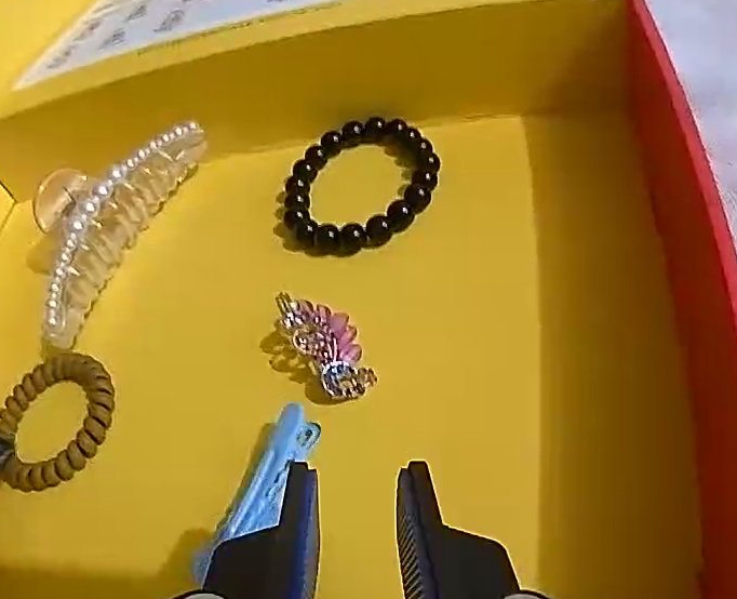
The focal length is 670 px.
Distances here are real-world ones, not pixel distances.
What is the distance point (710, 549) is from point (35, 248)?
0.309m

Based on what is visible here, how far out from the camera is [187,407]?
0.215 metres

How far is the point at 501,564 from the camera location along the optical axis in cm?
9.0

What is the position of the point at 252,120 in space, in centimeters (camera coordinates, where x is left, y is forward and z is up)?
(5.0, 27.9, 7.7)

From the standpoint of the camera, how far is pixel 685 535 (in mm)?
150

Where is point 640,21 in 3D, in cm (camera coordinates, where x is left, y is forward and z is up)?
(-9.1, 19.7, 9.3)

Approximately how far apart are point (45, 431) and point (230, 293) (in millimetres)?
88

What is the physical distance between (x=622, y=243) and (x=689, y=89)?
9.0 centimetres

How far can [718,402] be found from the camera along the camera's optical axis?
0.461 ft

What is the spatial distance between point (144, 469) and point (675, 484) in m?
0.161

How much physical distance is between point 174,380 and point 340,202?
0.091 m

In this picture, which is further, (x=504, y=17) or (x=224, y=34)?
(x=224, y=34)

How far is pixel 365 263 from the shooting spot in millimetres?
231

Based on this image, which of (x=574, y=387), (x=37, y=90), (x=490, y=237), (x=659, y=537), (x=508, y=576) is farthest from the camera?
(x=37, y=90)

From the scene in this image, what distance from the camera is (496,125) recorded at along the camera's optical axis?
258 mm

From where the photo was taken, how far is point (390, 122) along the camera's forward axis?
0.867 ft

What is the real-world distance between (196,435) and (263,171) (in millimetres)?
122

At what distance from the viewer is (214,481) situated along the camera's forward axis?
195mm

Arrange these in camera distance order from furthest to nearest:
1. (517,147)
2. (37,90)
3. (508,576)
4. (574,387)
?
(37,90) → (517,147) → (574,387) → (508,576)

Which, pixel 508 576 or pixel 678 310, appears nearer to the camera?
pixel 508 576

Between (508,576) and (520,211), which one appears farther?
(520,211)

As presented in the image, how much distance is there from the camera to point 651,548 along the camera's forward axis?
0.493 feet

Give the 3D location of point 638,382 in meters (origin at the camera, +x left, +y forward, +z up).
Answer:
(-0.077, 0.179, -0.023)
